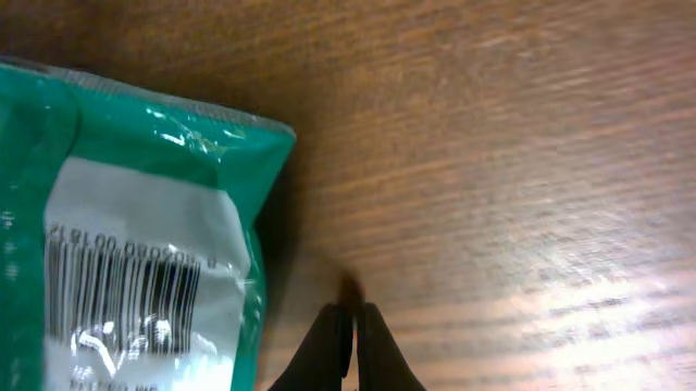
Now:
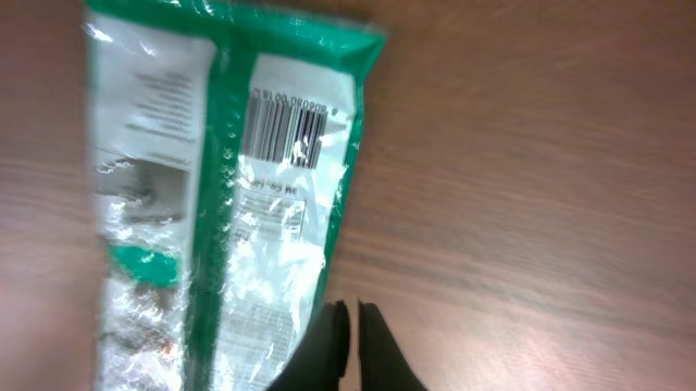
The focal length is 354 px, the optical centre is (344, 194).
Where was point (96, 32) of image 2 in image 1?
out of view
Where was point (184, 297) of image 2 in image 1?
out of view
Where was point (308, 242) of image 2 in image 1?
out of view
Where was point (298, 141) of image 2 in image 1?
moved
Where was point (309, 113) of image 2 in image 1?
moved
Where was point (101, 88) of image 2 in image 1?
out of view
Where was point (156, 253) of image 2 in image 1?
out of view
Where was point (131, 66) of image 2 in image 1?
out of view
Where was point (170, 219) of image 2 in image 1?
out of view
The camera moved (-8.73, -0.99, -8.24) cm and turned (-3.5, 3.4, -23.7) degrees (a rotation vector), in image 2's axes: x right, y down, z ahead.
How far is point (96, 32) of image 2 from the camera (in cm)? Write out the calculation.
Same point in image 1: out of view, so can't triangulate
Depth ≈ 16.3 cm
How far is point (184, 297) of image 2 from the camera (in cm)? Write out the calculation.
Same point in image 1: out of view, so can't triangulate
Depth ≈ 19.3 cm
